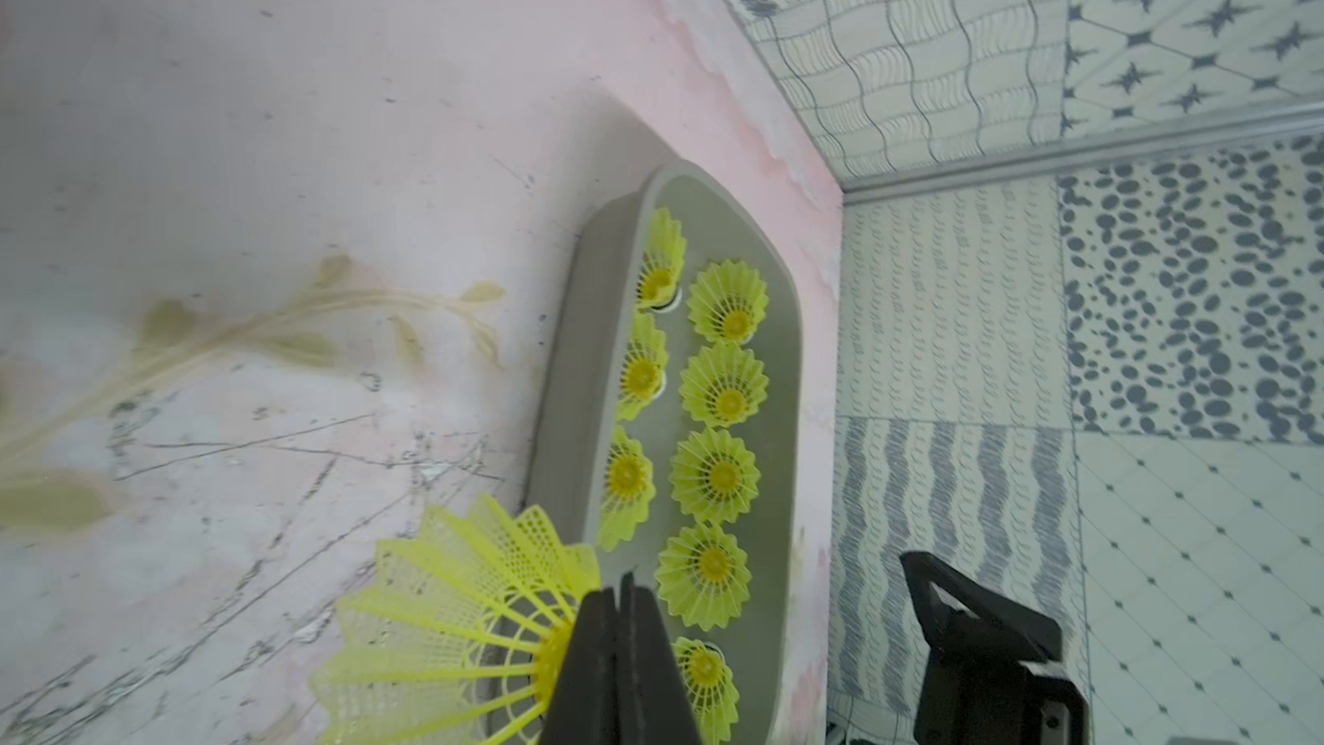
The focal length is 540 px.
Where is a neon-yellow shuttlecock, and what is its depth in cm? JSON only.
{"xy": [703, 562], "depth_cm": 38.2}
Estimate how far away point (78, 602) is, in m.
0.15
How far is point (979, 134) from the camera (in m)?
0.72
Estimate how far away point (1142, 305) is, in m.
0.64
